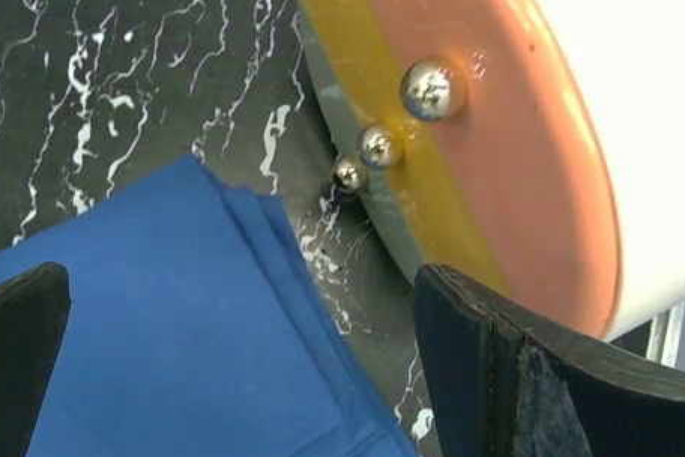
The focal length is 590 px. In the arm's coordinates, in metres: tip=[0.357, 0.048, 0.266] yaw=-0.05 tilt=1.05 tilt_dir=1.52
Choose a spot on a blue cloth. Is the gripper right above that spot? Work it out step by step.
Blue cloth: at (215, 426)
Where the gripper would land: (247, 292)
Error right in the image: about -0.017 m
Error up in the image: about -0.069 m
Image right, in the arm's axes = (cos(yaw), sin(yaw)) = (cos(-0.05), sin(-0.05)) = (0.999, -0.050)
Image up, in the arm's axes = (-sin(yaw), cos(yaw)) = (0.050, 0.999)
Move = error right * image right + error up * image up = -0.017 * (0.999, -0.050) + (-0.069) * (0.050, 0.999) = (-0.020, -0.068) m
Goal = tip + move = (0.357, 0.048) + (-0.020, -0.068) = (0.337, -0.020) m
Length of the move = sqrt((-0.020)^2 + (-0.068)^2) = 0.071 m
Lined up (within 0.02 m)? 0.071 >= 0.02, so no
